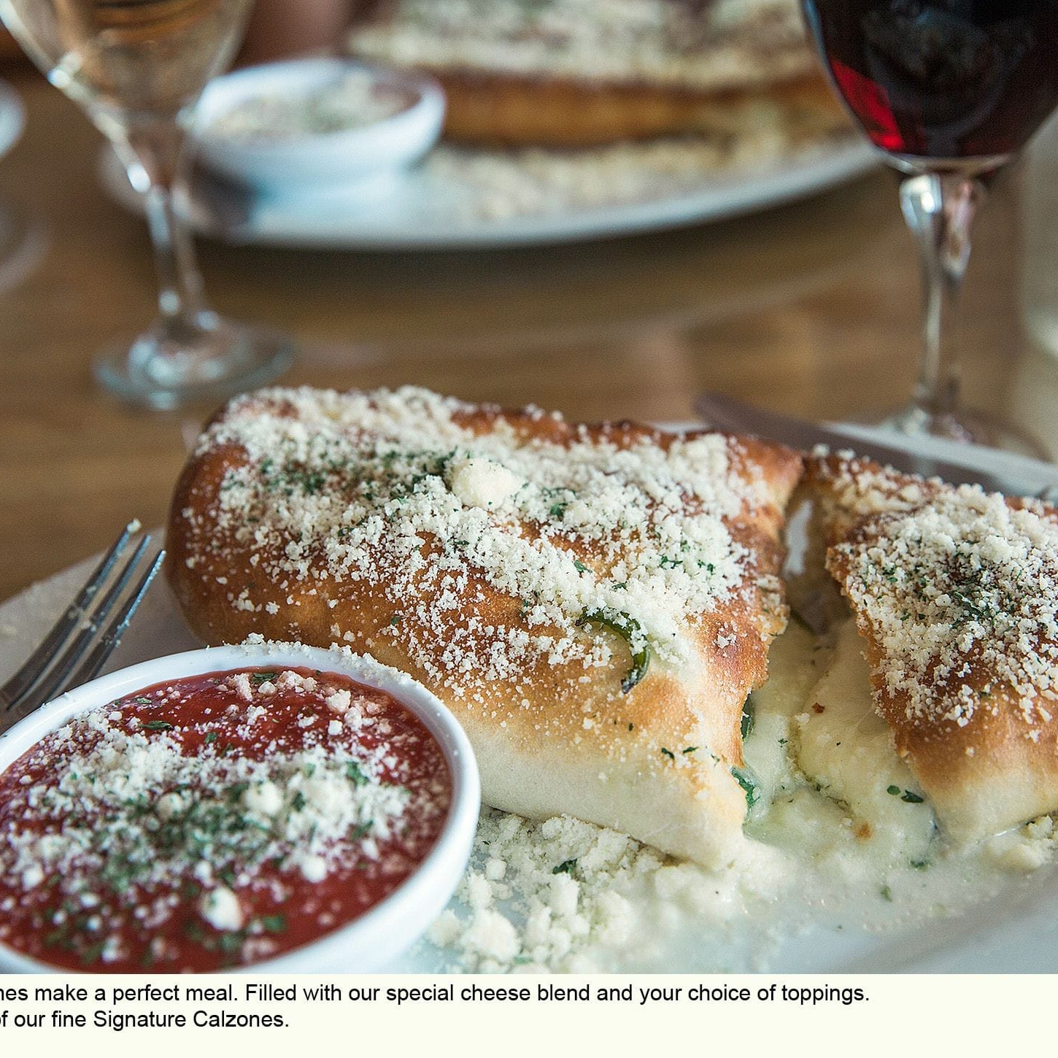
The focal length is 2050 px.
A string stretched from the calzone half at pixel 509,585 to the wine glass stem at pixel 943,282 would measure 17.8 cm.
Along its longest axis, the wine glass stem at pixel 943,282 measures 6.5 cm.
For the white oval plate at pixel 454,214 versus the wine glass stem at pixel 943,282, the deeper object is the white oval plate.
